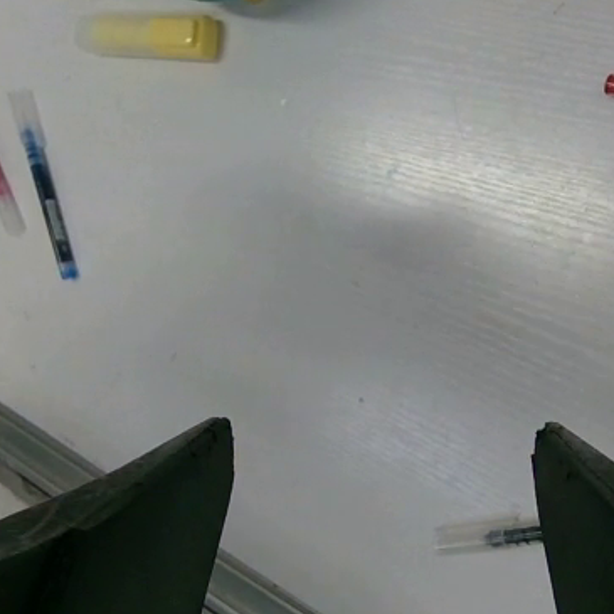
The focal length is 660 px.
> Please say distance from gripper finger tip until the yellow marker at pixel [184, 36]. Report lengths in inches. Format: JSON
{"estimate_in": 12.7}
